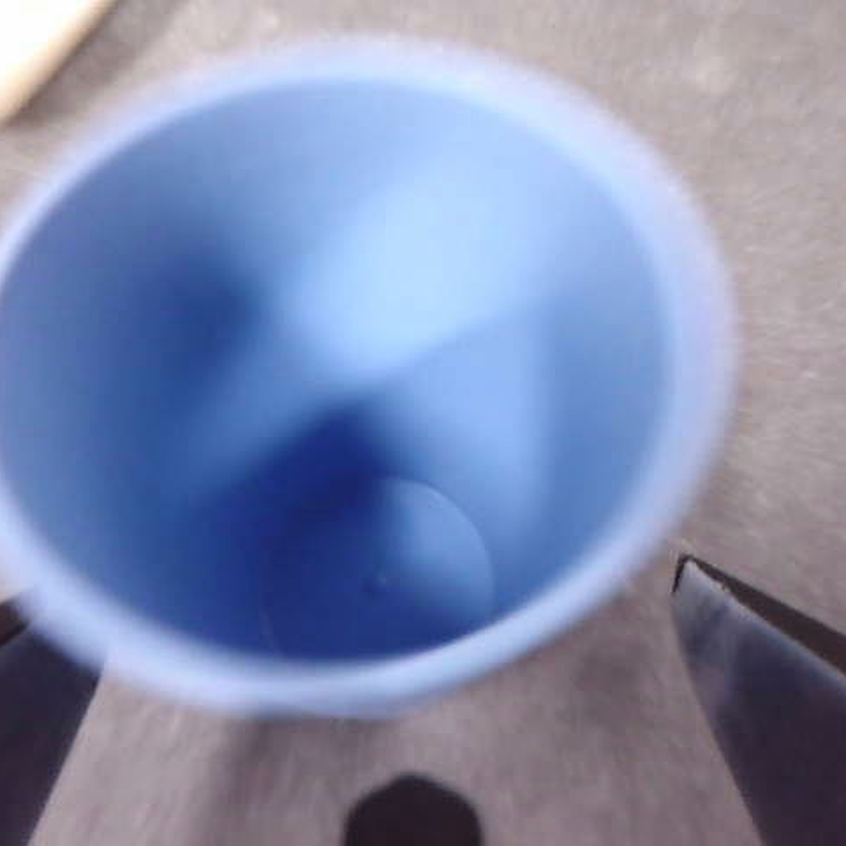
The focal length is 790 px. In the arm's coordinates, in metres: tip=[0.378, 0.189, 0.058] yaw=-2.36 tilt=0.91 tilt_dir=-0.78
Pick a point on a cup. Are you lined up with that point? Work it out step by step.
Cup: at (341, 379)
Going straight down, the gripper lands at: (399, 627)
Gap right in the image ≈ -0.010 m
Gap up in the image ≈ 0.030 m
Image right, in the arm's axes = (cos(yaw), sin(yaw)) = (cos(-2.36), sin(-2.36)) = (-0.710, -0.704)
Image up, in the arm's axes = (-sin(yaw), cos(yaw)) = (0.704, -0.710)
Move = gap right * image right + gap up * image up = -0.010 * (-0.710, -0.704) + 0.030 * (0.704, -0.710) = (0.028, -0.014) m
Goal = tip + move = (0.378, 0.189) + (0.028, -0.014) = (0.406, 0.175) m
Length of the move = sqrt(0.028^2 + (-0.014)^2) = 0.031 m
Lined up (within 0.02 m)? 0.031 >= 0.02, so no
